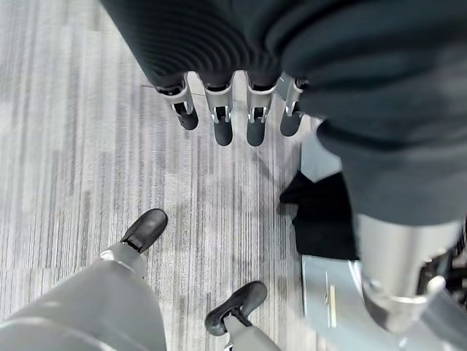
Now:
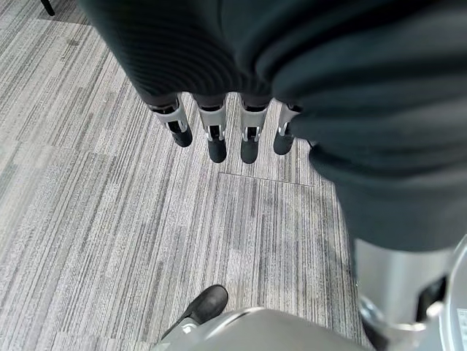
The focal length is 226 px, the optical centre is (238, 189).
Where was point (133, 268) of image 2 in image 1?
[55, 200]
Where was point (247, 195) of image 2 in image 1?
hidden
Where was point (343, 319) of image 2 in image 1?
[272, 226]
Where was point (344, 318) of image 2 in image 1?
[272, 225]
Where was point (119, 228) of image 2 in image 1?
[26, 158]
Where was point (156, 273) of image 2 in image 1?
[84, 203]
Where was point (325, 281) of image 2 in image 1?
[259, 196]
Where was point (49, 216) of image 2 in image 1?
out of view
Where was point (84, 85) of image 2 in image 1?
out of view
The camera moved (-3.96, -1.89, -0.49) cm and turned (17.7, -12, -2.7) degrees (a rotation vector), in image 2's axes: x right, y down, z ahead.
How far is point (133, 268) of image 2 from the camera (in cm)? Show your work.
In image 1: (55, 200)
Lens distortion: small
Corrected for the turn = (55, 200) rotated by (-17.7, 12, 2.7) degrees = (114, 260)
Disparity in x = 114 - 133 = -19 px
Pixels from centre = 114 - 238 = -124 px
Depth = (focal length * move right - pixels from centre * move ahead) / disparity = (226 * (-3.96) - (-124) * (-0.49)) / (-19) = (-894.96 - 60.76) / (-19) = -955.72 / (-19) = 50.3 cm
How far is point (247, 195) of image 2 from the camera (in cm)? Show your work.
In image 1: hidden, so can't triangulate
Depth ~ 60.1 cm
